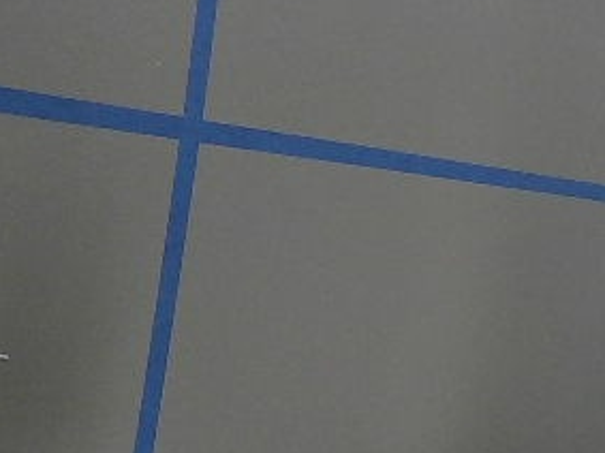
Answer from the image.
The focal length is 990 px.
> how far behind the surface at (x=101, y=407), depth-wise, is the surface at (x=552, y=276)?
About 167mm.
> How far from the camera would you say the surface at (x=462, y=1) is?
About 529mm.
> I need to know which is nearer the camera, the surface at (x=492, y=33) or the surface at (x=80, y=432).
The surface at (x=80, y=432).
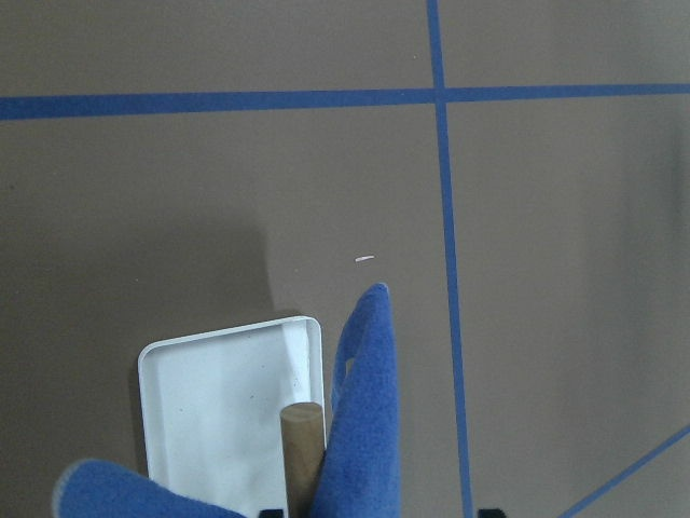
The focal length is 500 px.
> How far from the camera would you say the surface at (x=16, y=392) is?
About 240mm.
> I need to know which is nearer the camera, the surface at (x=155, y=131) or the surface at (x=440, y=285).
The surface at (x=155, y=131).
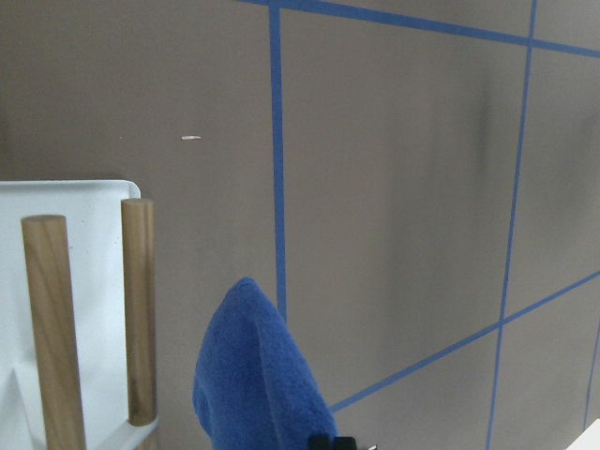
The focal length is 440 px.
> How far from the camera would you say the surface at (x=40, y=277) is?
About 168mm.
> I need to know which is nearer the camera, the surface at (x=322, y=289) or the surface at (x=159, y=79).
The surface at (x=159, y=79).
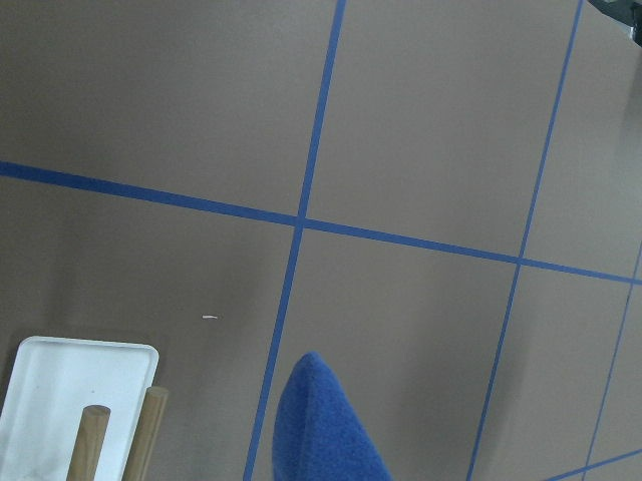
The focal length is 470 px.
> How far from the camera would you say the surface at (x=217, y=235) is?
About 434mm.
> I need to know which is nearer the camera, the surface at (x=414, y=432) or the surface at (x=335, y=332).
The surface at (x=335, y=332).
